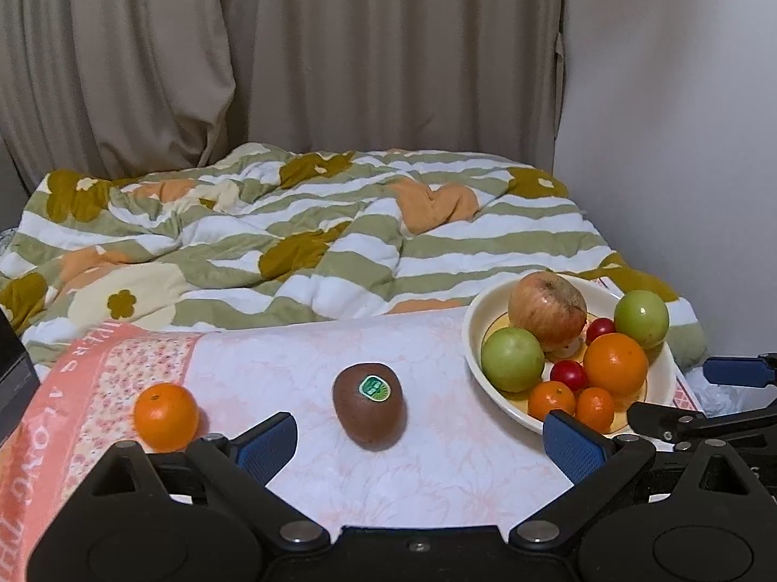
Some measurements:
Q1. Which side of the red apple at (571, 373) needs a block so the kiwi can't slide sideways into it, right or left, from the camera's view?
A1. Left

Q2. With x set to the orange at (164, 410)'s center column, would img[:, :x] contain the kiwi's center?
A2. No

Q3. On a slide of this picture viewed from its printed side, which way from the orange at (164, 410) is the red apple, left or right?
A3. Right

